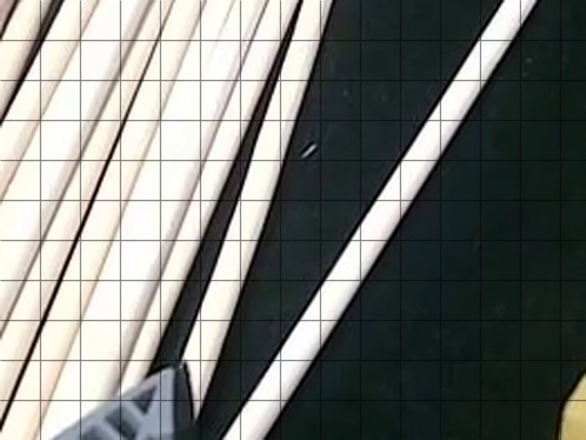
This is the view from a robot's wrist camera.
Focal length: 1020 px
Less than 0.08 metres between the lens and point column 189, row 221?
No.

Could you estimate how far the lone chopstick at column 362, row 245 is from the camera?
0.184 metres.

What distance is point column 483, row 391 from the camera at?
0.181 metres.

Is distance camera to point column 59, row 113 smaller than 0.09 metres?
No.

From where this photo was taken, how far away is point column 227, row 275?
0.177 metres.

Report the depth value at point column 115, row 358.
0.168 metres.

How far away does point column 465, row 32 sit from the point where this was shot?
0.205 metres.

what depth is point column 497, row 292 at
0.188 metres.

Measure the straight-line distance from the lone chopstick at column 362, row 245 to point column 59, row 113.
0.060 metres.

